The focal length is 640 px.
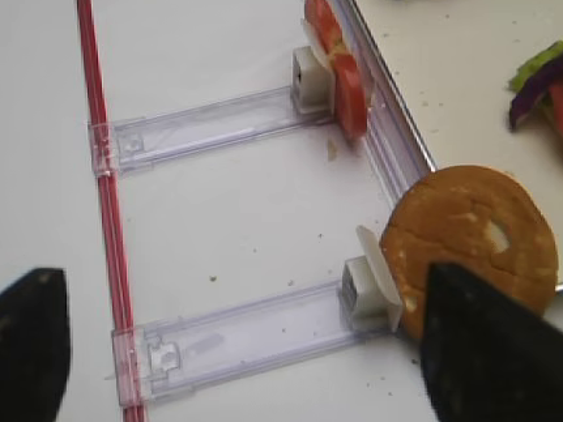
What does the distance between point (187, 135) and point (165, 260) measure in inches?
3.44

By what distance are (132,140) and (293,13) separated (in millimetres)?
151

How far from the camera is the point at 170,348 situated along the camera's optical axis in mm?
338

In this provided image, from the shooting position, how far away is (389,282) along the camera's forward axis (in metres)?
0.30

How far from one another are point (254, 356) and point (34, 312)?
241 millimetres

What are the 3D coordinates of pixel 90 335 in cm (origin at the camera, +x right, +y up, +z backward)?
(-10.2, -6.6, -34.3)

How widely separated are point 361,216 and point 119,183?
14.7 cm

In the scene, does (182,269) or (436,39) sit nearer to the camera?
(182,269)

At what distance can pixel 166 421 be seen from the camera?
1.051ft

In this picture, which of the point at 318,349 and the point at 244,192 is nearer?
the point at 318,349

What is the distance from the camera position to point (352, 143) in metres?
0.40

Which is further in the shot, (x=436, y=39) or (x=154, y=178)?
(x=436, y=39)

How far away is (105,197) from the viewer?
0.38 metres

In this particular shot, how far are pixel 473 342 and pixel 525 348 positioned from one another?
0.043 feet

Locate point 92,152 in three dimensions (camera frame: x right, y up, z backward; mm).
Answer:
(-121, 37, -401)

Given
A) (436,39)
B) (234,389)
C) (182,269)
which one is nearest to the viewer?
(234,389)

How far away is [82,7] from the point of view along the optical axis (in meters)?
0.47

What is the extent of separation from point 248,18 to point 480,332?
390 millimetres

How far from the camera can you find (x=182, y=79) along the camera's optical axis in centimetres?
42.7

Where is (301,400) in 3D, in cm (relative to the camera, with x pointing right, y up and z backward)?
(0.9, -9.2, -32.3)

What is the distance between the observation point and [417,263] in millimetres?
321

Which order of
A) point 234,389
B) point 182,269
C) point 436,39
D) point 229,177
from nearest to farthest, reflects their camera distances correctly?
point 234,389 < point 182,269 < point 229,177 < point 436,39

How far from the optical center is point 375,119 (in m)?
0.40
